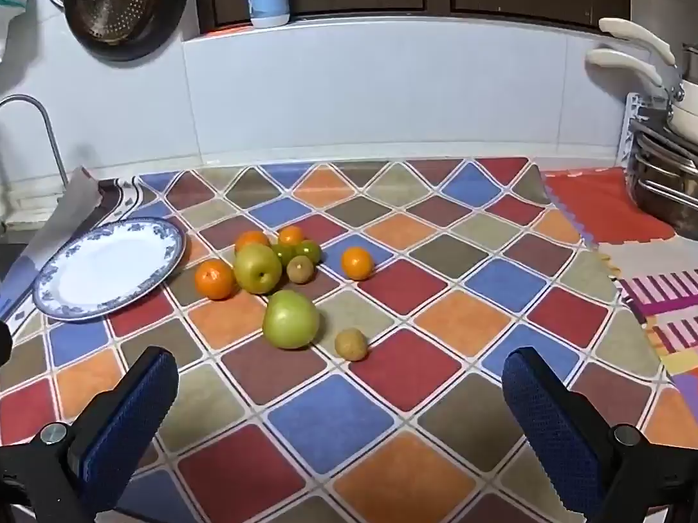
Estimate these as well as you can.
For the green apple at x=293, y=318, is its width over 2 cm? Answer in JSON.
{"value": true}

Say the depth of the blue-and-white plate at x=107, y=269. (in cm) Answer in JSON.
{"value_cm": 44.4}

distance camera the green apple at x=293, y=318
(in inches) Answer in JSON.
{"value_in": 12.3}

